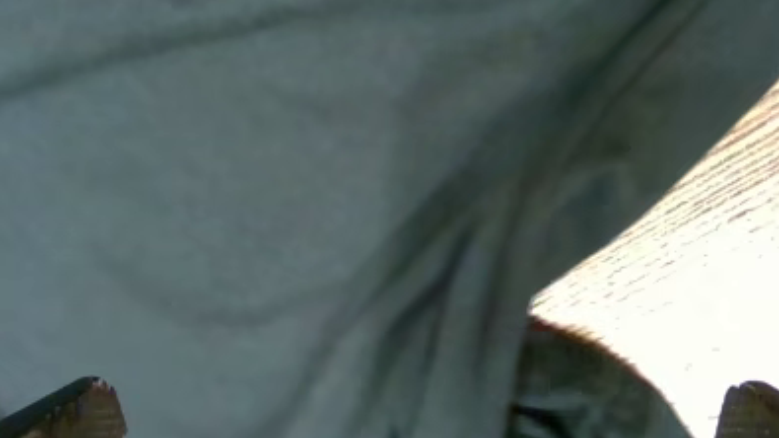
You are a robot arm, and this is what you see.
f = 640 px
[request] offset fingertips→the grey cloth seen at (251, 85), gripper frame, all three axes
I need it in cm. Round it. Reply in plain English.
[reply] Along the gripper's own axes, the grey cloth seen at (251, 85) is offset from the fingertips by 6 cm left, 1 cm up and 13 cm forward.
